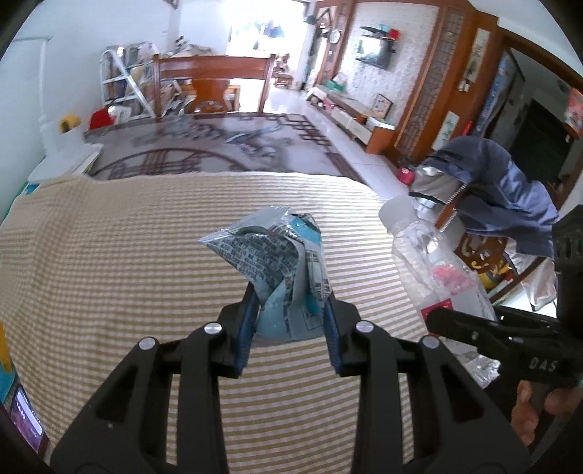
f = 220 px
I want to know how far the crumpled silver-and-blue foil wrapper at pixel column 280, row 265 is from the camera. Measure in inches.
4 inches

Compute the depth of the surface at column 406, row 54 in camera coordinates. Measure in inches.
73 inches

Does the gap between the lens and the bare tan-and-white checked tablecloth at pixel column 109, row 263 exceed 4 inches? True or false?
true

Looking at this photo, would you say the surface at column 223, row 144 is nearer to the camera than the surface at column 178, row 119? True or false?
true

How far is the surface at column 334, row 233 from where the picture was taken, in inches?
14 inches

